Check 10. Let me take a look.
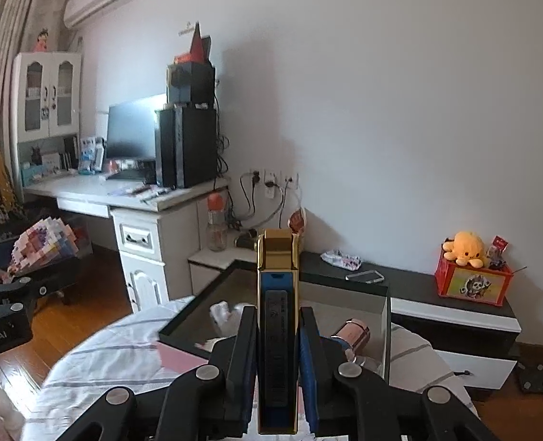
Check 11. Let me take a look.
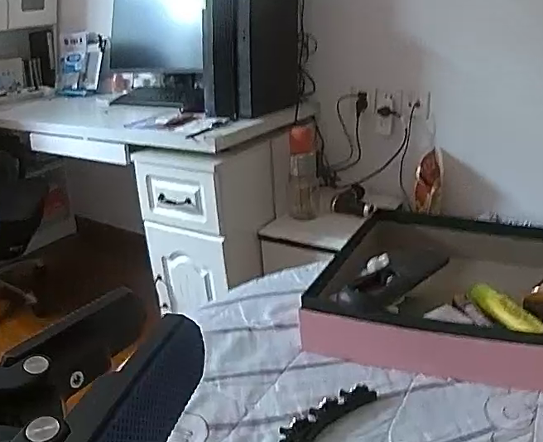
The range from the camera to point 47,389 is 113 mm.
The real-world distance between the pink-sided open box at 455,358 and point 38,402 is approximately 364 mm.
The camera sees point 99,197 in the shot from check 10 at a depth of 1217 mm.
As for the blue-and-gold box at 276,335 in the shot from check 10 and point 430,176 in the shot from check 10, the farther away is point 430,176 in the shot from check 10.
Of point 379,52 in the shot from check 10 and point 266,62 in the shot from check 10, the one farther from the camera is point 266,62 in the shot from check 10.
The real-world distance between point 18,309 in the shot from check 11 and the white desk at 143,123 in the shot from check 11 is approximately 1037 mm.
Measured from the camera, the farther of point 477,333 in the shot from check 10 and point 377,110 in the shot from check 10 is point 377,110 in the shot from check 10.
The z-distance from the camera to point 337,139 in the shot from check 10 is 1279 mm.
